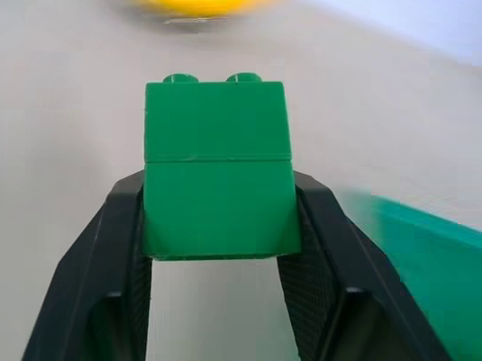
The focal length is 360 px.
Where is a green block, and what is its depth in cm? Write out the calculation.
Position in the image: (221, 197)
Opposite edges: (219, 83), (222, 257)
Size in the image = √((222 − 219)² + (257 − 83)²) = 174 px
True size ≈ 3.9 cm
Distance = focal length × true size ÷ size in the image = 360 × 3.9 ÷ 174 = 8.1 cm
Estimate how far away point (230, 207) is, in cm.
7.5
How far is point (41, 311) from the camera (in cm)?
5.8
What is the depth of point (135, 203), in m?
0.075
